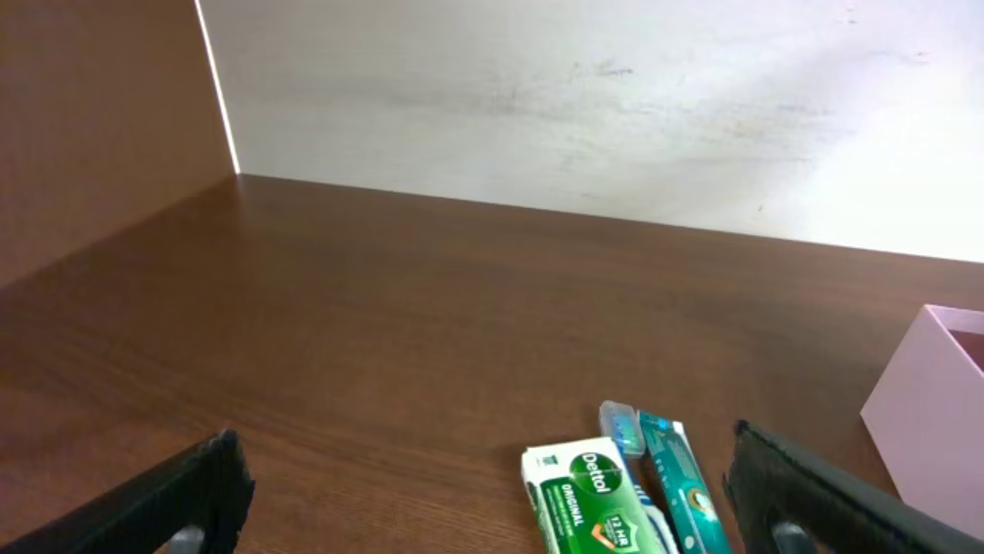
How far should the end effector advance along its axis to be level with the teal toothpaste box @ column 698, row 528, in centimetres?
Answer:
The teal toothpaste box @ column 698, row 528 is 9.6 cm ahead.
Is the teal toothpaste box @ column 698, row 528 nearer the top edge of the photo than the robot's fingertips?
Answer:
No.
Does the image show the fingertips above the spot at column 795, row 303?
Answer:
No.
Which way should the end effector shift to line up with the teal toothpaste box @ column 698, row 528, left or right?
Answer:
Should be right.
